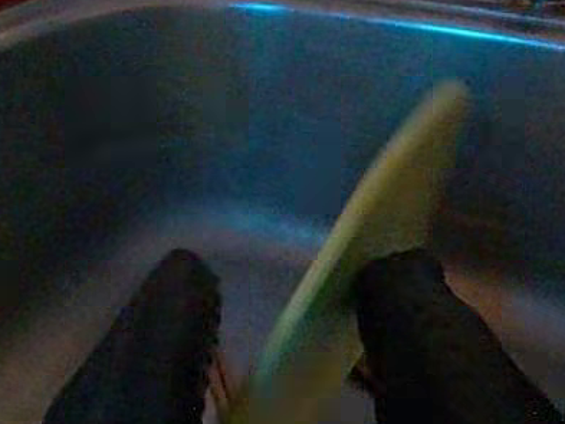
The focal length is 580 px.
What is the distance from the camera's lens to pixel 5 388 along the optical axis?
300 millimetres

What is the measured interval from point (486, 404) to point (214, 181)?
0.349 meters

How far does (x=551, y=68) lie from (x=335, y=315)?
271 mm

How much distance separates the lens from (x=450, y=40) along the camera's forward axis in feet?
1.088

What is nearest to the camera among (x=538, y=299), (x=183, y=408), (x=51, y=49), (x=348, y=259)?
(x=183, y=408)

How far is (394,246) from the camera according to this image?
0.335ft

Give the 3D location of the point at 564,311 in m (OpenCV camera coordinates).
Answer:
(0.179, 0.063, 0.374)

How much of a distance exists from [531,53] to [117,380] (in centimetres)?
31.6

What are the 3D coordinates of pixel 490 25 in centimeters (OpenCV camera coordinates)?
(11.6, -10.4, 32.9)

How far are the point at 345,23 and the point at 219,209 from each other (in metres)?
0.151

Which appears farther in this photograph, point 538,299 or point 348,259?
point 538,299

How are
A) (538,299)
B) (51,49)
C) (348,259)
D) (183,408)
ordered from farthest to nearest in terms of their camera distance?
1. (538,299)
2. (51,49)
3. (348,259)
4. (183,408)

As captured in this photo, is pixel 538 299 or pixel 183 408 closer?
pixel 183 408

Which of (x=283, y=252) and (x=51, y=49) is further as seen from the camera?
(x=283, y=252)

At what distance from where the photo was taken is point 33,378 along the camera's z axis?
0.311 m

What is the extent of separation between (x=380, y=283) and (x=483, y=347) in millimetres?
21

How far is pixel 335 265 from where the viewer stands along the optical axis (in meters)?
0.096

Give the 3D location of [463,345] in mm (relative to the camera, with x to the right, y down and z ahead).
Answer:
(23, 17, 73)

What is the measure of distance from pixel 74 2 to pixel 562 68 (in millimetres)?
274

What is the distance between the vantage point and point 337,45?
35.1 centimetres

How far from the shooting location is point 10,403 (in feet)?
0.976

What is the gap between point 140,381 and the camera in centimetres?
6.5

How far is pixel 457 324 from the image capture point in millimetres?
77
